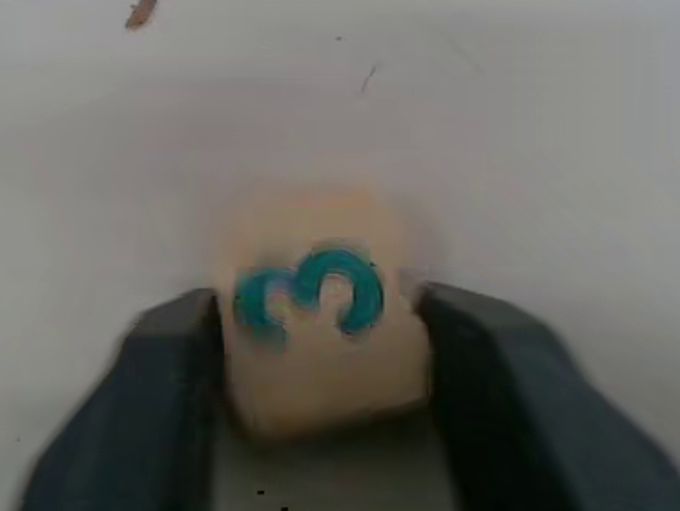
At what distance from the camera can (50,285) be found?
0.341 feet

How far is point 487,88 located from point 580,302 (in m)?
0.041

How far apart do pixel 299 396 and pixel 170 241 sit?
35 mm

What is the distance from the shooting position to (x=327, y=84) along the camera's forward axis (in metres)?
0.125

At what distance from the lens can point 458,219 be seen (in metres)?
0.114

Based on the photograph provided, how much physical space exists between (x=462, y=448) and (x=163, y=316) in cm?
3.8

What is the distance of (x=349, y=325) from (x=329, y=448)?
0.68 inches

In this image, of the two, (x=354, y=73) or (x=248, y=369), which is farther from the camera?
(x=354, y=73)

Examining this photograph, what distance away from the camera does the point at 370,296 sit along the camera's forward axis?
0.094m

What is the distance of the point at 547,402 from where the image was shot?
70 mm

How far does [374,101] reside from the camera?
12.4 cm

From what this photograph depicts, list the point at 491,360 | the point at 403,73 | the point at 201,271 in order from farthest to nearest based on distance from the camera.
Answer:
the point at 403,73 → the point at 201,271 → the point at 491,360

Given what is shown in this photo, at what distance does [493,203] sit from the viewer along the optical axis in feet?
0.380

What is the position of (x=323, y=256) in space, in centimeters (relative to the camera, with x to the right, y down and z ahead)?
(-0.2, 0.0, 9.6)

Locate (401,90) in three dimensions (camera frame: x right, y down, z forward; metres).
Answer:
(0.011, -0.028, 0.125)

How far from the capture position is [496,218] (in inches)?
4.52

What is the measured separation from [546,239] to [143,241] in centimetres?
6.2

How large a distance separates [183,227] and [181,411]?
4.8 cm

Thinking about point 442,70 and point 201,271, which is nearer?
point 201,271

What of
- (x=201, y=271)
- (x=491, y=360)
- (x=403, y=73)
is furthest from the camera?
(x=403, y=73)

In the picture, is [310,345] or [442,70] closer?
[310,345]

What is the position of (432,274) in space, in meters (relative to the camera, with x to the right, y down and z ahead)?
(0.014, 0.003, 0.109)

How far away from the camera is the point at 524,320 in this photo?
8.1 cm
